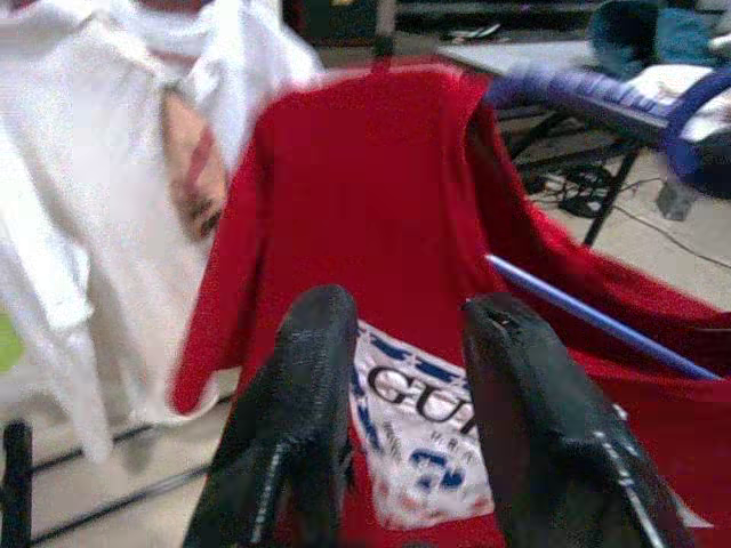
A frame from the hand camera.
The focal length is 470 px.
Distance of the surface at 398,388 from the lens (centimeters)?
29.3 centimeters.

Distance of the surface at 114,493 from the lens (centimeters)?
83.7 centimeters.

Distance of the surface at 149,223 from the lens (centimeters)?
52.5 centimeters.

